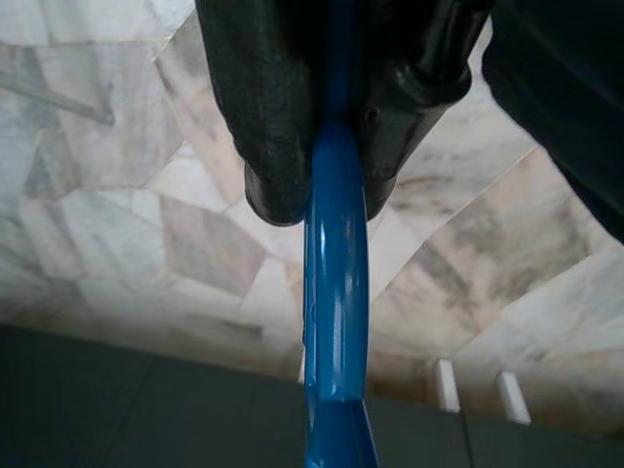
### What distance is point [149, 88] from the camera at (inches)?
30.9 inches, roughly.

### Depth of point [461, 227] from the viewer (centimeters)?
Estimated at 88.5 centimeters.

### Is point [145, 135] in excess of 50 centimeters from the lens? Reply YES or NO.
YES

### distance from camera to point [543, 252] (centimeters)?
Estimated at 90.1 centimeters.

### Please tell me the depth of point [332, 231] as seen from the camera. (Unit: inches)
That's 2.4 inches.

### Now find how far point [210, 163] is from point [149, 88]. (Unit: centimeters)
They're about 18.9 centimeters apart.

